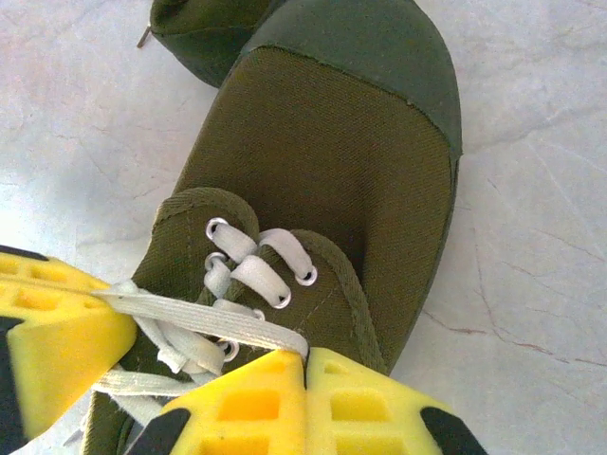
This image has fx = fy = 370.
which one is more distant the spot at pixel (192, 229) or the spot at pixel (457, 209)

the spot at pixel (457, 209)

Depth estimate for the spot at pixel (381, 324), please. Use centimeters.

12 centimetres

What's the front-to-back distance from the spot at pixel (157, 289) to the spot at pixel (153, 167), relative to the camera, in centimeters?

12 centimetres

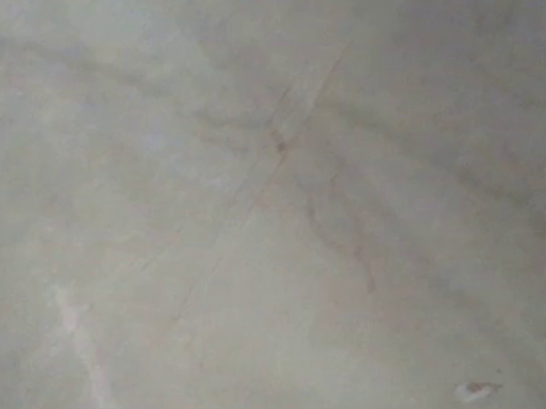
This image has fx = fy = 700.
which one is more distant the spot at pixel (193, 75) or the spot at pixel (361, 331)

the spot at pixel (193, 75)

Depth estimate for the spot at pixel (270, 340), please. Use centimeters.

20 centimetres

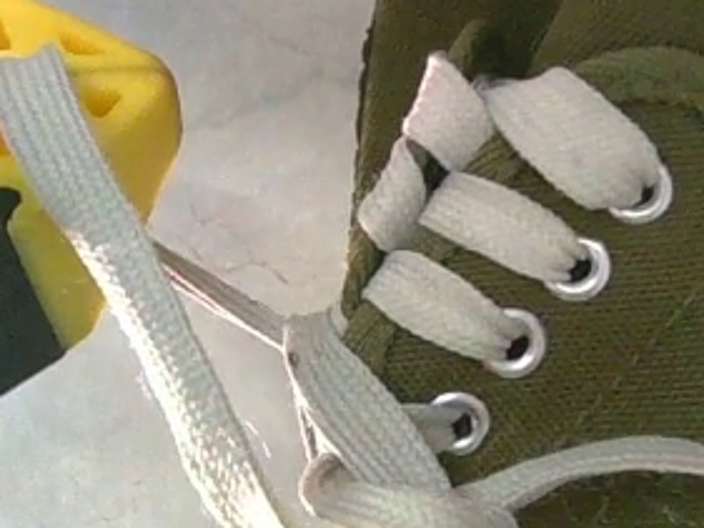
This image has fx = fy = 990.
which one is more distant the spot at pixel (687, 18) or the spot at pixel (196, 176)

the spot at pixel (196, 176)

Depth estimate for the spot at pixel (6, 66), please. Use centimeters.

13 centimetres

